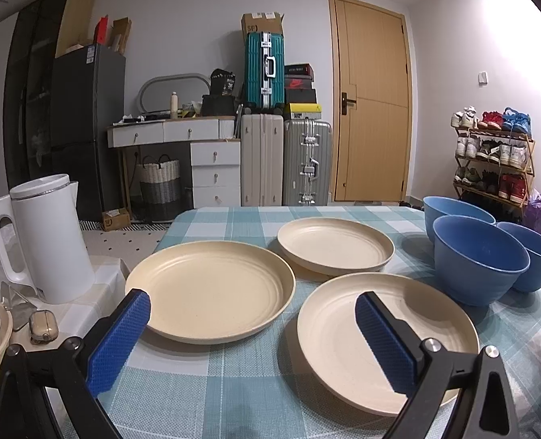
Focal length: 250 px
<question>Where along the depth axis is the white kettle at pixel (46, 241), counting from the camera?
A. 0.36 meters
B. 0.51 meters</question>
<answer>A. 0.36 meters</answer>
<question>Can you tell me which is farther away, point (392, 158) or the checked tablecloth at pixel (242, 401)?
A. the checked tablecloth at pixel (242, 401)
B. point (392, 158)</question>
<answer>B. point (392, 158)</answer>
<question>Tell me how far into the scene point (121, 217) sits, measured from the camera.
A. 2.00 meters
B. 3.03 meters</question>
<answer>A. 2.00 meters</answer>
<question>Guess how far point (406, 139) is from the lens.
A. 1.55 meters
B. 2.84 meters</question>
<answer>B. 2.84 meters</answer>
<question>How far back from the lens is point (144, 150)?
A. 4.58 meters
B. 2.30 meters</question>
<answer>B. 2.30 meters</answer>
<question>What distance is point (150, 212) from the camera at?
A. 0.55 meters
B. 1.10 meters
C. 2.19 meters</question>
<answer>C. 2.19 meters</answer>
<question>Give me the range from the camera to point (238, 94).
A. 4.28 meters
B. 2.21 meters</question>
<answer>B. 2.21 meters</answer>
